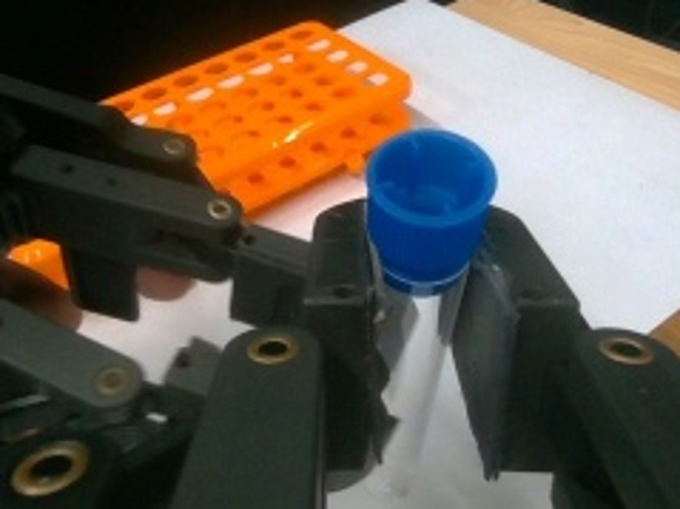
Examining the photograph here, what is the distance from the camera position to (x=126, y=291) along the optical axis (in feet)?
0.57

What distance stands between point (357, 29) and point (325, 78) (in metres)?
0.17

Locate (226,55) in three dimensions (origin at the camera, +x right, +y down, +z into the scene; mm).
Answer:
(-79, -139, 424)

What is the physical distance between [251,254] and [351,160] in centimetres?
25.2

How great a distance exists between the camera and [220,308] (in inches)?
12.79

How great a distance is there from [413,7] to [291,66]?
203mm

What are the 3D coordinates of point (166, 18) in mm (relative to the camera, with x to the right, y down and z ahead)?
(-287, -392, 1009)

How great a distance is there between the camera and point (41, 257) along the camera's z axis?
299mm

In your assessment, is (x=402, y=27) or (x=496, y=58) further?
(x=402, y=27)

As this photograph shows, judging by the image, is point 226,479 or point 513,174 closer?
point 226,479

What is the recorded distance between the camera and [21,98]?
143 mm

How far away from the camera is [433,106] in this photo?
16.98 inches

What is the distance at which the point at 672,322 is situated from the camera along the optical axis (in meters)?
0.18

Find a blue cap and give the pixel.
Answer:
[433, 214]

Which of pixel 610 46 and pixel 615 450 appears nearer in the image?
pixel 615 450

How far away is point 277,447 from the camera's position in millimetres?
52

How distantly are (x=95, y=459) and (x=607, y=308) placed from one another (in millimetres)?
278

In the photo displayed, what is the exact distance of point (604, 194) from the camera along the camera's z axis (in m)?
0.35
